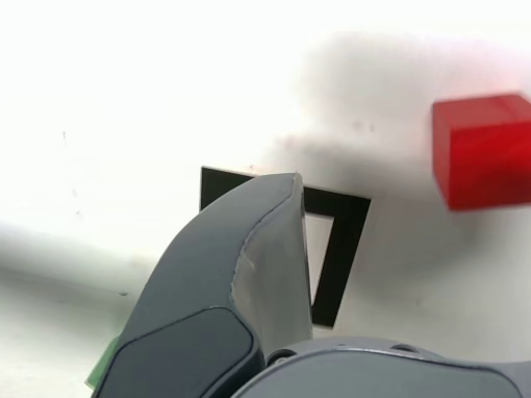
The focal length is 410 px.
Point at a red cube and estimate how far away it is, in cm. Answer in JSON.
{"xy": [490, 141], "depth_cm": 16.5}
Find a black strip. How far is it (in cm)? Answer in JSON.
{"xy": [347, 208], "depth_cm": 23.3}
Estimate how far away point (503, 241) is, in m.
0.234
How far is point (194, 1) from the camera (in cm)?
18.6
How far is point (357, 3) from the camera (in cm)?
17.9
